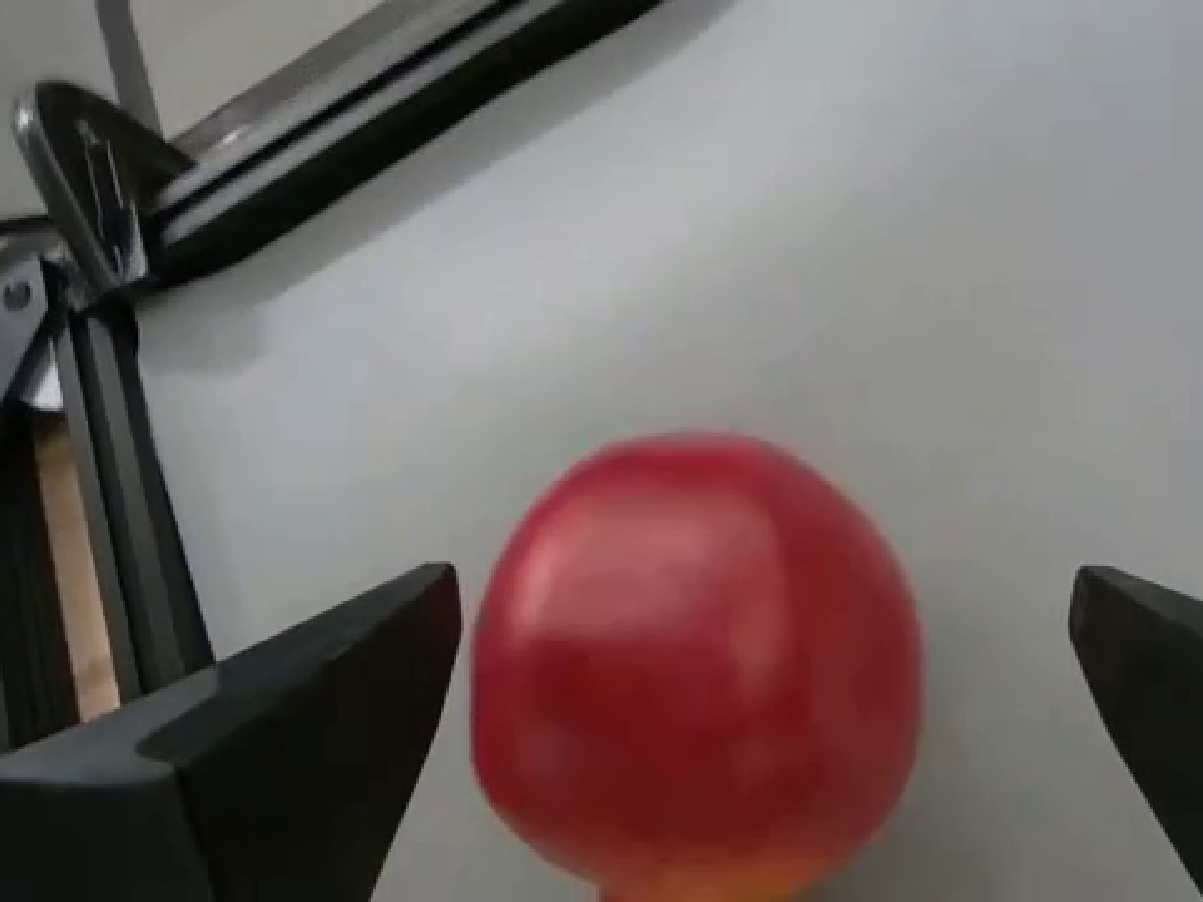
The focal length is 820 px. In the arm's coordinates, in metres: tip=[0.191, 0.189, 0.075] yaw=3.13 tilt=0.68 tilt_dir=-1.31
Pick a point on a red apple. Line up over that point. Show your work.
Red apple: at (703, 662)
Going straight down, the gripper lands at: (779, 607)
Error right in the picture ≈ -0.011 m
Error up in the picture ≈ -0.008 m
Picture right, in the arm's axes = (cos(yaw), sin(yaw)) = (cos(3.13), sin(3.13)) = (-1.000, 0.012)
Picture up, in the arm's axes = (-sin(yaw), cos(yaw)) = (-0.012, -1.000)
Move = error right × picture right + error up × picture up = -0.011 × (-1.000, 0.012) + (-0.008) × (-0.012, -1.000) = (0.011, 0.008) m
Target = tip + move = (0.191, 0.189) + (0.011, 0.008) = (0.202, 0.197) m
Length of the move = √(0.011² + 0.008²) = 0.014 m
Lined up before the move (within 0.02 m)? 0.014 < 0.02, so yes
